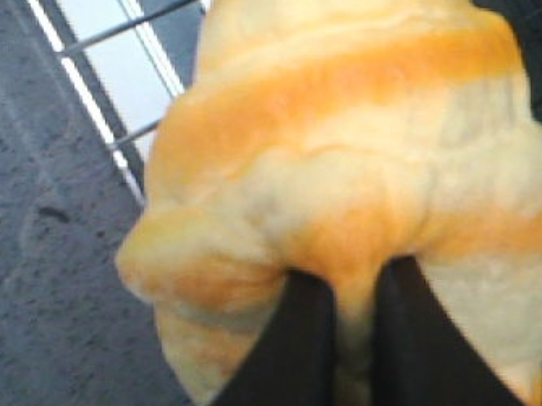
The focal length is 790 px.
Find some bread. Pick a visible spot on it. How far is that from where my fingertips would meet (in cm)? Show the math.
Where the fingertips would meet: pixel (362, 317), depth ≈ 11.7 cm
Bread: pixel (353, 131), depth ≈ 11.4 cm
Ahead = object depth − fingertip depth = 11.4 − 11.7 = -0.3 cm
Right of the fingertips ≈ -0.1 cm
Down from the fingertips ≈ -2.8 cm
Straight-line distance = √(ahead² + right² + down²) = √((-0.3)² + (-0.1)² + (-2.8)²) = 2.8 cm
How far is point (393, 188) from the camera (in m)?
0.109
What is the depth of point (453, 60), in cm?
12.0
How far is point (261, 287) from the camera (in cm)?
11.4
